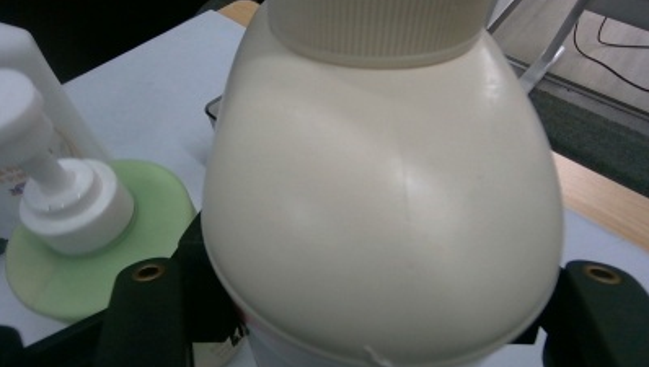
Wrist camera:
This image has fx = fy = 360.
Which sits in front relative to the camera, the surface at (185, 53) or the surface at (232, 271)?
The surface at (232, 271).
What's the camera depth reading for the surface at (538, 359)? Report lengths in inches.
11.6 inches.
How far away does the surface at (556, 92) sit from the point where this was shot? Report lengths in inches.
56.8 inches.
From the camera, how far is the surface at (13, 317)? Report lengths in inches.
12.0 inches.
how far is it the surface at (538, 359) to the surface at (185, 53)
Report lengths in inches.
22.1 inches.
please estimate depth for the surface at (72, 268)
Report lengths in inches.
7.1 inches.
If I'm looking through this camera, how far away is the surface at (641, 95)? Report lengths in inches.
56.8 inches.
I'd like to know the distance between the surface at (641, 95) and the surface at (13, 317). Report lengths in inches.
77.9 inches.
